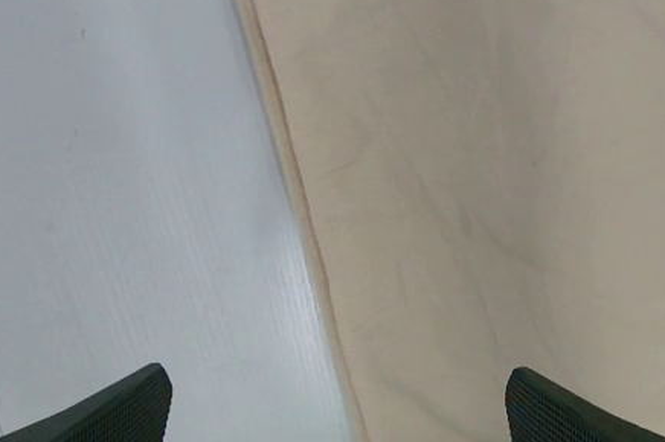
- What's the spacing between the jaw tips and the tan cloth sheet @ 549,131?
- 21.1 centimeters in a straight line.
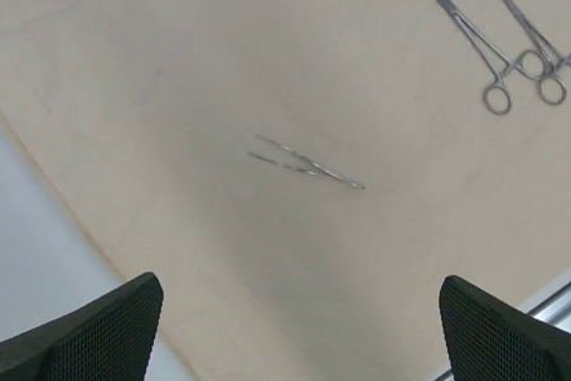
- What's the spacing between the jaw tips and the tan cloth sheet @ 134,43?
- 34.0 centimeters in a straight line.
